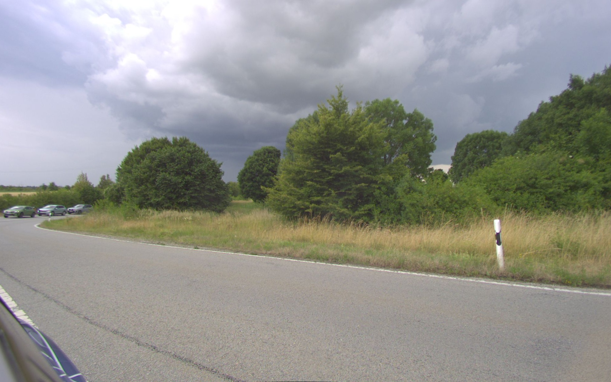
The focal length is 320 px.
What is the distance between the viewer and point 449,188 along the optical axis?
50.2 feet

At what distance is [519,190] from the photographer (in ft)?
52.7

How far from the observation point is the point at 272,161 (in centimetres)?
5276

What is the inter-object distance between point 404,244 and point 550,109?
26.2m

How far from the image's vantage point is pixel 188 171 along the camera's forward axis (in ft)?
88.8

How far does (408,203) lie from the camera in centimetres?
1302

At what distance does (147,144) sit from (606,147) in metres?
39.3

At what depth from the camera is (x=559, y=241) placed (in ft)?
26.3

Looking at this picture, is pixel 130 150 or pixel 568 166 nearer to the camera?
pixel 568 166

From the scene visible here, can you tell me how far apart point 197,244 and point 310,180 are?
7195 mm

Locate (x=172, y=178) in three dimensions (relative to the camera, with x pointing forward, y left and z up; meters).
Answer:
(26.10, 10.53, 0.94)

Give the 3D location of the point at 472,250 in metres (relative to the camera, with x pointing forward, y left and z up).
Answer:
(7.87, -4.26, -1.47)

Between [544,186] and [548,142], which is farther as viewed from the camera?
[548,142]

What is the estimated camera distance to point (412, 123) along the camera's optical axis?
850 inches

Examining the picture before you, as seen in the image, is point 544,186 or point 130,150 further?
point 130,150

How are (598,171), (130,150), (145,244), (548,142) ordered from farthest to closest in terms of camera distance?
(130,150)
(548,142)
(598,171)
(145,244)

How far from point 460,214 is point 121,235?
1630cm

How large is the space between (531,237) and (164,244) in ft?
37.5

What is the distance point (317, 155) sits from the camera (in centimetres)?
1625

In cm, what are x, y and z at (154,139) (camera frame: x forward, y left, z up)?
(3775, 1738, 586)

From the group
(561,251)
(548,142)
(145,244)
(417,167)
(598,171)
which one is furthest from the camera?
(548,142)

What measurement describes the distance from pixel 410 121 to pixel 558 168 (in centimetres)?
847

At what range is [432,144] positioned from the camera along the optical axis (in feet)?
69.2
